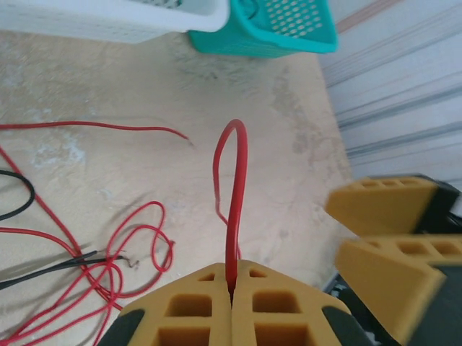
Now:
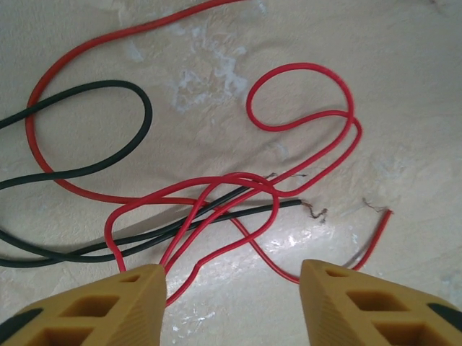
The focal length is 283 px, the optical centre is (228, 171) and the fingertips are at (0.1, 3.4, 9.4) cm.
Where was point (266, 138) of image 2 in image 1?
[98, 187]
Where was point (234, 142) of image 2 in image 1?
[75, 188]
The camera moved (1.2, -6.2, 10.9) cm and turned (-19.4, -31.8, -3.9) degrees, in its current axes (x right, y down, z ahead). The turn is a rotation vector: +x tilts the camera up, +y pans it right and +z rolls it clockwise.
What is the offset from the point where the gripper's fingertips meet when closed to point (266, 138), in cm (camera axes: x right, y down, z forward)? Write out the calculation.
Same point in image 1: (98, 187)
Lens distortion: small
Without the rotation = (98, 187) rotated by (19.4, 31.8, 3.9) degrees = (266, 86)
Disparity in y = 86 - 138 = -52 px
Pixels from centre = 86 - 171 = -85 px
Depth = (focal length * move down - pixels from centre * move ahead) / disparity = (283 * (-6.2) - (-85) * 10.9) / (-52) = (-1754.6 - (-926.5)) / (-52) = -828.1 / (-52) = 15.9 cm
Right of the camera = (x - centre x) * depth / focal length = (266 - 228) * 15.9 / 283 = 2.1 cm
Down from the camera = (y - centre y) * depth / focal length = (138 - 171) * 15.9 / 283 = -1.9 cm
Offset = (right, down, depth) - fingertips = (2.1, -1.9, 15.9) - (0.1, 3.4, 9.4) = (2.0, -5.3, 6.5) cm
Would closing now pinch that exact spot? no
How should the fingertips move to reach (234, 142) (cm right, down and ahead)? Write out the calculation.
Same point in image 1: (75, 188)
Lens distortion: small
Without the rotation = (75, 188) rotated by (19.4, 31.8, 3.9) degrees = (246, 87)
Disparity in y = 87 - 142 = -55 px
Pixels from centre = 87 - 171 = -84 px
Depth = (focal length * move down - pixels from centre * move ahead) / disparity = (283 * (-6.2) - (-84) * 10.9) / (-55) = (-1754.6 - (-915.6)) / (-55) = -839 / (-55) = 15.3 cm
Right of the camera = (x - centre x) * depth / focal length = (234 - 228) * 15.3 / 283 = 0.3 cm
Down from the camera = (y - centre y) * depth / focal length = (142 - 171) * 15.3 / 283 = -1.6 cm
Offset = (right, down, depth) - fingertips = (0.3, -1.6, 15.3) - (0.1, 3.4, 9.4) = (0.2, -5.0, 5.9) cm
Would closing now pinch that exact spot? no
